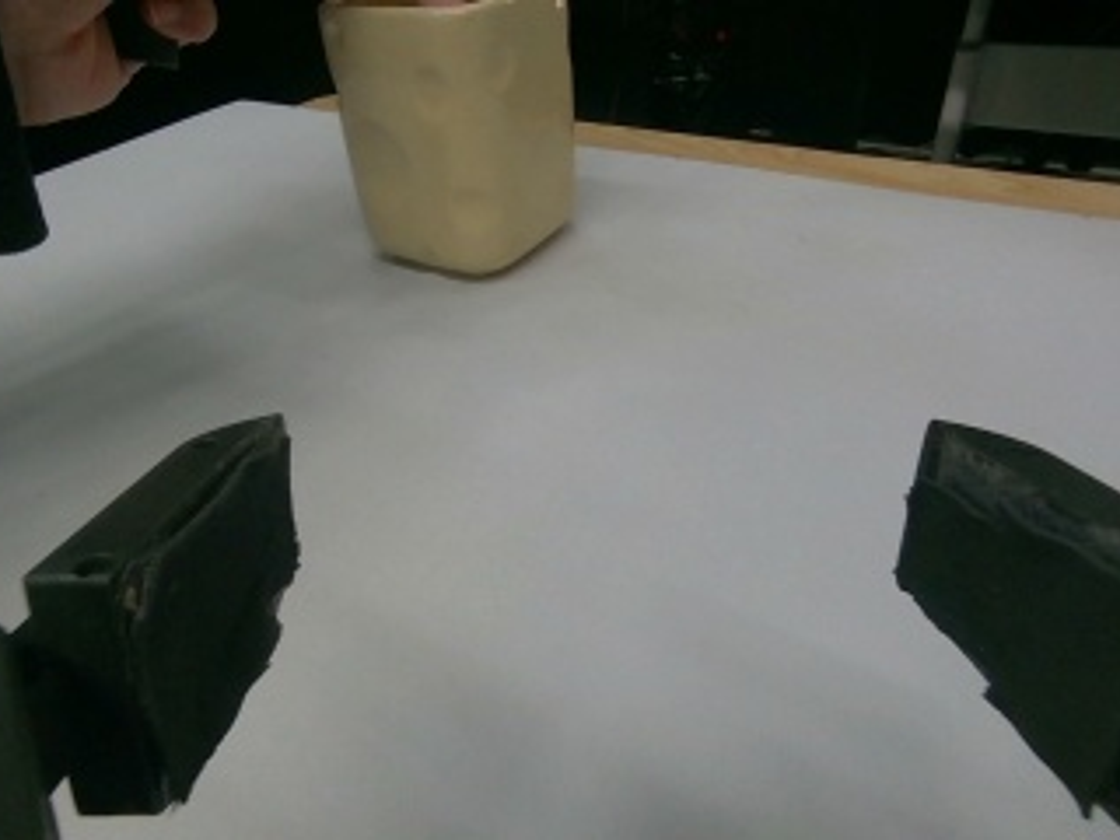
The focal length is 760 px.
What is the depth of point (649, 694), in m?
0.17
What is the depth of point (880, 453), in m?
0.23
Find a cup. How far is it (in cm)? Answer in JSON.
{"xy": [453, 75], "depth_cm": 28.1}
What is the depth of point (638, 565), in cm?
20.4
